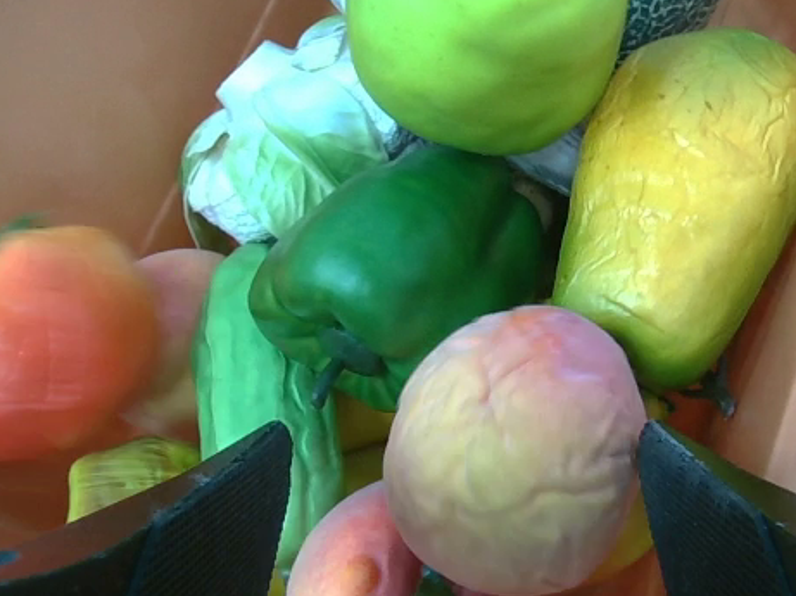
Q1. To bring the peach at pixel x=513, y=444 over to the bin at pixel x=66, y=99, does the robot need to move it down or up in the image?
A. up
B. down
A1. A. up

Q2. In this photo, is the gripper on the right or the left side of the bin at pixel x=66, y=99?
A. left
B. right
A2. B. right

Q3. If the gripper moves 9 cm straight forward, do its fingertips overshoot the position level with the bin at pixel x=66, y=99?
A. Yes
B. No
A3. B. No

Q4. Looking at the peach at pixel x=513, y=444, would the bin at pixel x=66, y=99 have to come closer to the camera or go farther from it to end up there?
A. farther
B. closer
A4. B. closer

Q5. Horizontally in the photo, is the path from the peach at pixel x=513, y=444 to the bin at pixel x=66, y=99 to the right or to the left?
A. left
B. right
A5. A. left

